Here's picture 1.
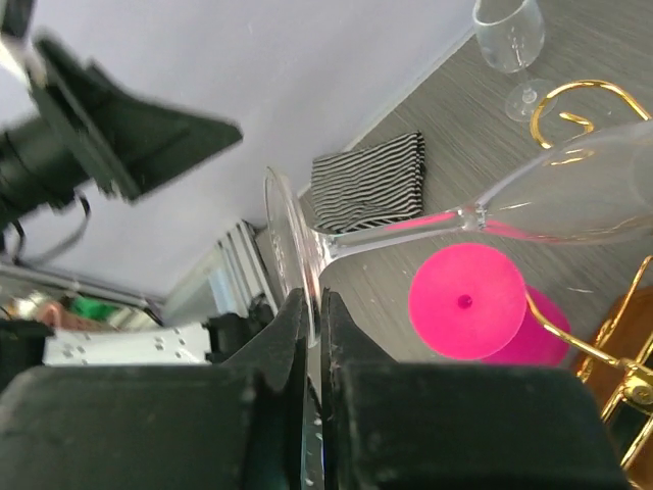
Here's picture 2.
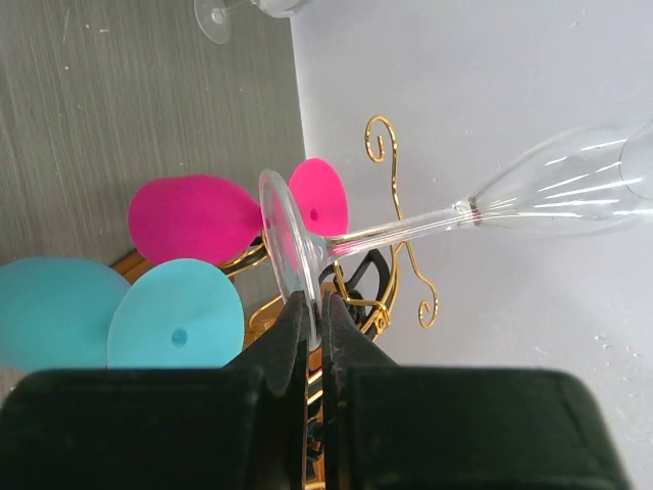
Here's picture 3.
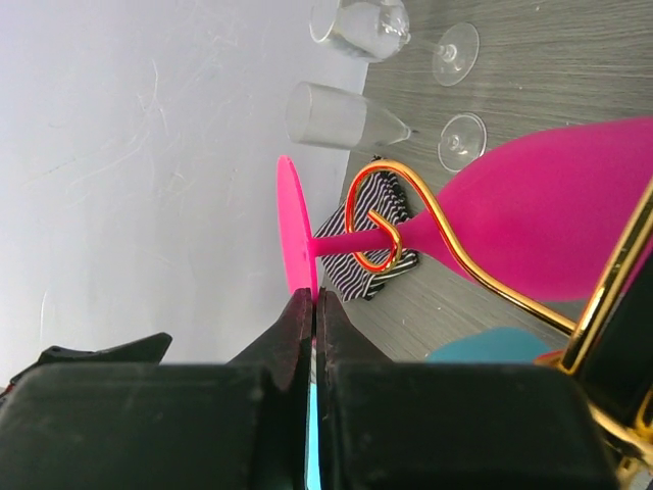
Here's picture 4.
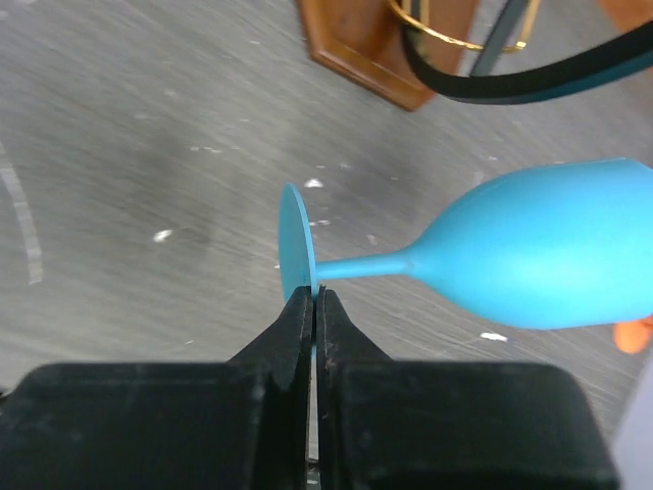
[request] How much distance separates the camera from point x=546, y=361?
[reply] 419 millimetres
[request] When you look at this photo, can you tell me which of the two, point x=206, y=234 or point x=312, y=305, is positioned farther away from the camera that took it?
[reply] point x=206, y=234
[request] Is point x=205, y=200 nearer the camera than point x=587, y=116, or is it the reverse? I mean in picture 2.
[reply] point x=205, y=200
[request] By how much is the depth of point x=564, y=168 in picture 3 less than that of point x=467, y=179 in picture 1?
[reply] 424 millimetres
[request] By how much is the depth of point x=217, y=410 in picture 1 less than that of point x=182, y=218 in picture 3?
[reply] 606 millimetres
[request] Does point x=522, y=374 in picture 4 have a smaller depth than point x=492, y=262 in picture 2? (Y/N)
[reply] Y
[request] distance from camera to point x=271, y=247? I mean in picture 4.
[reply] 280 millimetres
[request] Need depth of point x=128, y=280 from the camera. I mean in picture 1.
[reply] 866 millimetres
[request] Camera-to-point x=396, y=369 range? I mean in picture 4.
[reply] 34 millimetres
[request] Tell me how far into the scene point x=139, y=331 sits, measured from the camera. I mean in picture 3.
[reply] 688 millimetres
